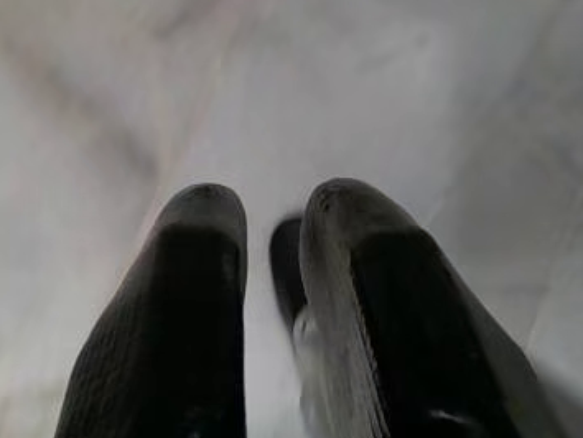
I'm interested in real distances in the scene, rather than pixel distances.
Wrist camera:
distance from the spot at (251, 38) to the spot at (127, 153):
17.5 centimetres
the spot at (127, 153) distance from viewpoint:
68.5 centimetres
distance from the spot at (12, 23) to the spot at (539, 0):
54.6 centimetres
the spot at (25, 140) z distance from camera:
69.5 centimetres
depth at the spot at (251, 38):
67.0 centimetres
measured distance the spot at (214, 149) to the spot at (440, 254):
61.3 centimetres
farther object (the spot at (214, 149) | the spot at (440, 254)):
the spot at (214, 149)
